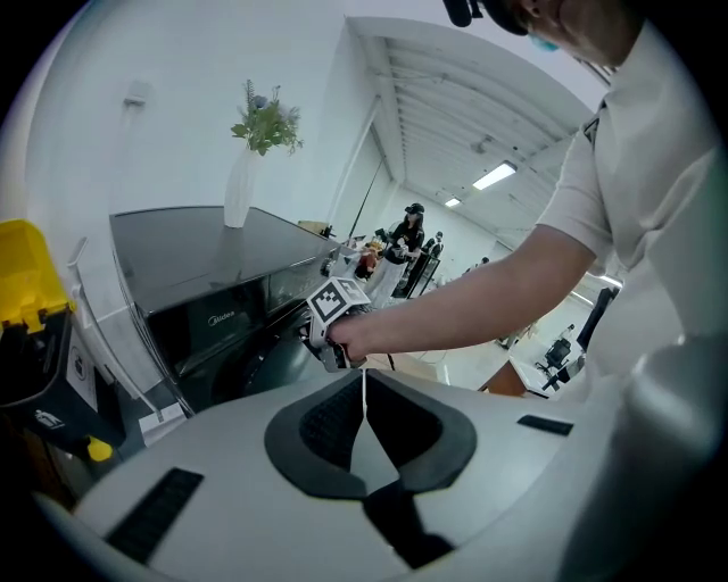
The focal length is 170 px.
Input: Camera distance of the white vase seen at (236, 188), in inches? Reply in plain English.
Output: Judging by eye, the white vase seen at (236, 188) is 13.4 inches from the camera.
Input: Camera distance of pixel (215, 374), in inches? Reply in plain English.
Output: Judging by eye, pixel (215, 374) is 9.6 inches from the camera.
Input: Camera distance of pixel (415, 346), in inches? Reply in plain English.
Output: Judging by eye, pixel (415, 346) is 9.6 inches from the camera.
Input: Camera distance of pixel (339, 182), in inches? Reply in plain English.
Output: Judging by eye, pixel (339, 182) is 73.6 inches from the camera.
